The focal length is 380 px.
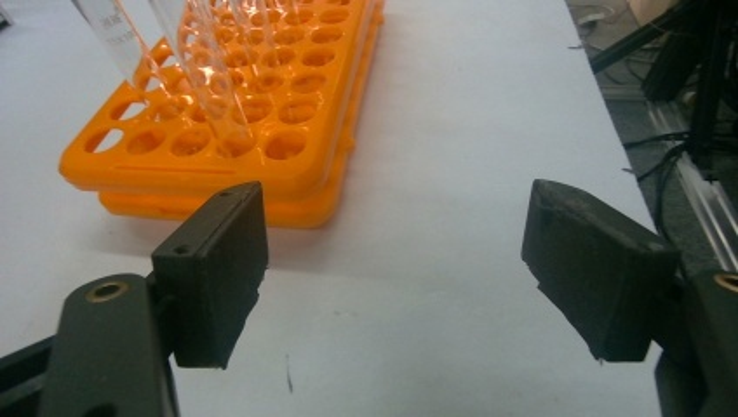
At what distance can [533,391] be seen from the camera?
0.139m

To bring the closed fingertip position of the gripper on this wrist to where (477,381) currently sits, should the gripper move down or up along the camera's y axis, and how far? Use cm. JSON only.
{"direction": "down", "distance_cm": 5.9}

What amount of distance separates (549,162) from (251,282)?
0.584 ft

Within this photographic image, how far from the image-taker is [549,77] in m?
0.253

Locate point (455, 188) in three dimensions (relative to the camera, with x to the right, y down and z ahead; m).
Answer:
(0.046, -0.011, 0.202)

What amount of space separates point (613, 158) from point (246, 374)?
21.2 centimetres

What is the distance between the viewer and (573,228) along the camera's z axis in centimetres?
8.2

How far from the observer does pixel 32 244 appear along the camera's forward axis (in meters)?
0.204

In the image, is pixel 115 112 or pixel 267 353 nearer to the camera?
pixel 267 353

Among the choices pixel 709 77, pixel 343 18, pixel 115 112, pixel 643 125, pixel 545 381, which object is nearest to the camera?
pixel 545 381

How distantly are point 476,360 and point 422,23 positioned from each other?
26.9cm

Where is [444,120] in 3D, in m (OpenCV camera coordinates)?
(0.048, -0.055, 0.236)

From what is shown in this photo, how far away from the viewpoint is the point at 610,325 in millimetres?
73

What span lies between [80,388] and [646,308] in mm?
92

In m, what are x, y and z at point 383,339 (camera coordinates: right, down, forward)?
(0.006, 0.054, 0.156)

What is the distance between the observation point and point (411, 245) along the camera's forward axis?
18.3 centimetres

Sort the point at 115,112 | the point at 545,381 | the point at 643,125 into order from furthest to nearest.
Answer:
the point at 643,125, the point at 115,112, the point at 545,381

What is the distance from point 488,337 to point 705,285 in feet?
0.321

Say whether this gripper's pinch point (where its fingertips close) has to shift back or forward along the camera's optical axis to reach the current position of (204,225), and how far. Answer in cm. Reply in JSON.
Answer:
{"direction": "back", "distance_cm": 3.4}

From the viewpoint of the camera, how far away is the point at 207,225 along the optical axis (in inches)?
3.09

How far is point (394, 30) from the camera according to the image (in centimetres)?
30.9

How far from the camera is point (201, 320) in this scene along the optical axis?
7.1 centimetres

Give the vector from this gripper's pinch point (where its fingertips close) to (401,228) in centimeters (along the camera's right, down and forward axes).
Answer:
(0.8, 0.4, 7.7)

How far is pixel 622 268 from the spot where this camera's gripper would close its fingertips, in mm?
57

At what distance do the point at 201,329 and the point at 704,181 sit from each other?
138.8 cm

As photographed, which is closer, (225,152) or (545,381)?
(545,381)
